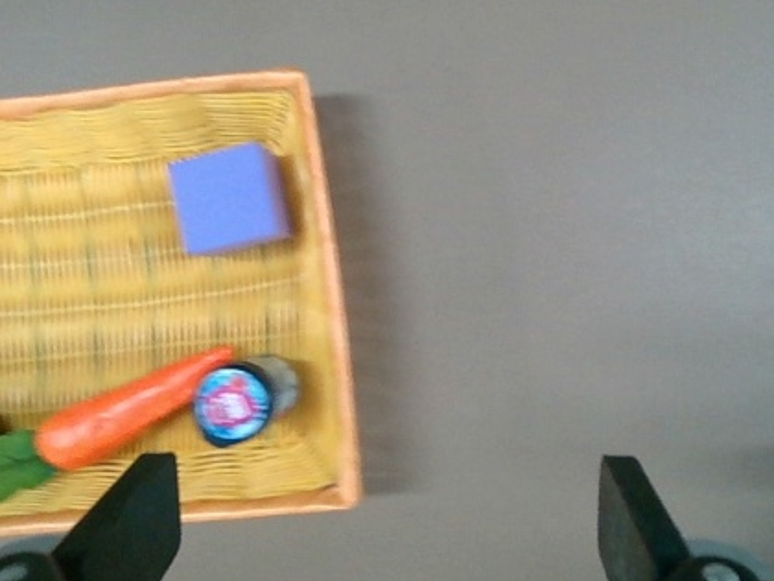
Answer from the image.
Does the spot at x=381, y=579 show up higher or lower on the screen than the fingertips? lower
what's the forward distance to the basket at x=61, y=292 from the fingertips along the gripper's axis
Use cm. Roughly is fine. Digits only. 35
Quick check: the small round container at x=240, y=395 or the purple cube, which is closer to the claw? small round container
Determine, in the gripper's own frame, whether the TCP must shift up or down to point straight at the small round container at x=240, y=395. down
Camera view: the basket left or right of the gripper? left
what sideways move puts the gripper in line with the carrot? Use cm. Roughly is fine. left by 22
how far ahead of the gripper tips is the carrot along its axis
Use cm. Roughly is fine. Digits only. 30
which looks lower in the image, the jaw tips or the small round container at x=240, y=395 the jaw tips
